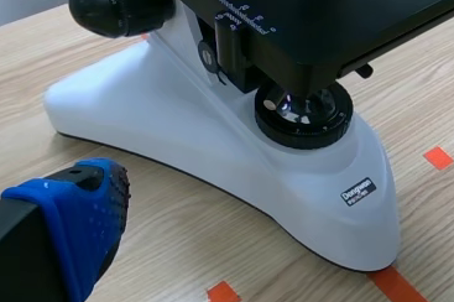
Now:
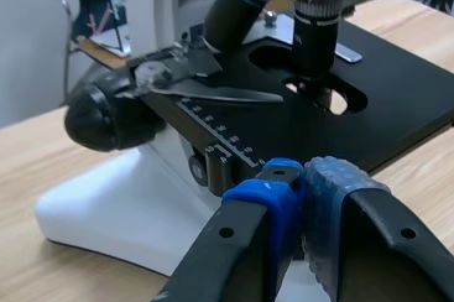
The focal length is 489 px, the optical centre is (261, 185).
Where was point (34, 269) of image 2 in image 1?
[47, 160]
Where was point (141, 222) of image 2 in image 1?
[151, 113]
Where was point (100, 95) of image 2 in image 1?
out of view
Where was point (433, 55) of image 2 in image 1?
out of view
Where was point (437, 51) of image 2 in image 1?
out of view
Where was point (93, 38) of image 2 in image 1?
out of view
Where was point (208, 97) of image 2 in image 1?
out of view
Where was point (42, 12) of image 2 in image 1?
out of view
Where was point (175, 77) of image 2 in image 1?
out of view
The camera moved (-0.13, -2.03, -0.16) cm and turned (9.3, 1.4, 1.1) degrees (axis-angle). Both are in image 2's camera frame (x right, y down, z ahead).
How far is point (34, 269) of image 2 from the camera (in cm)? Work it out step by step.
Match in image 1: (47, 160)
Lens distortion: small
Corrected for the turn = (47, 160) rotated by (-9.3, -1.4, -1.1) degrees = (32, 244)
Shift in y = 244 − 269 = -25 px
Pixels from centre = 244 − 185 = 59 px
Depth = (focal length × move down − pixels from centre × move ahead) / shift = (489 × (-2.03) − 59 × (-0.16)) / (-25) = (-992.67 − (-9.44)) / (-25) = -983.23 / (-25) = 39.3 cm
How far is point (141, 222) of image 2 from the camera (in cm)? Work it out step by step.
Match in image 1: (151, 113)
Lens distortion: small
Corrected for the turn = (151, 113) rotated by (-9.3, -1.4, -1.1) degrees = (139, 195)
Shift in y = 195 − 222 = -27 px
Pixels from centre = 195 − 185 = 10 px
Depth = (focal length × move down − pixels from centre × move ahead) / shift = (489 × (-2.03) − 10 × (-0.16)) / (-27) = (-992.67 − (-1.6)) / (-27) = -991.07 / (-27) = 36.7 cm
